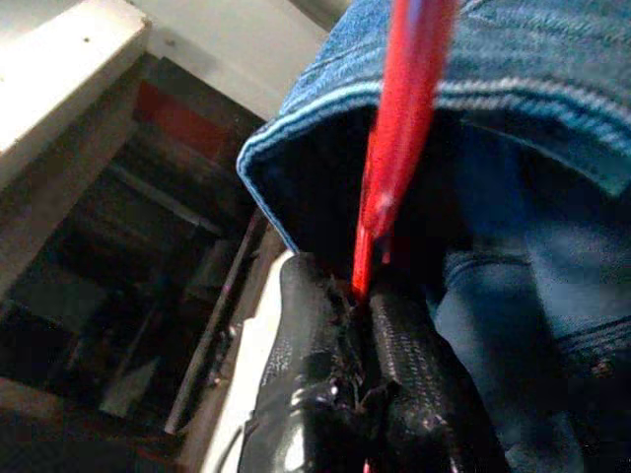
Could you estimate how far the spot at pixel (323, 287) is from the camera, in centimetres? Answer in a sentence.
Along the camera's viewing axis, the spot at pixel (323, 287) is 7.2 cm out.

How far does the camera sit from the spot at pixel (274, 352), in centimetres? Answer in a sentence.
Measured from the camera, the spot at pixel (274, 352) is 6.4 cm away.

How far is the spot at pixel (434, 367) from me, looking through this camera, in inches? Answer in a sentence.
The spot at pixel (434, 367) sits 2.4 in from the camera.

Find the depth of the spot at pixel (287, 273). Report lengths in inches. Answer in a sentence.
The depth of the spot at pixel (287, 273) is 3.1 in.

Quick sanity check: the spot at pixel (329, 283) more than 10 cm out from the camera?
no

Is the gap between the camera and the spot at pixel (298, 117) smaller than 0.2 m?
yes

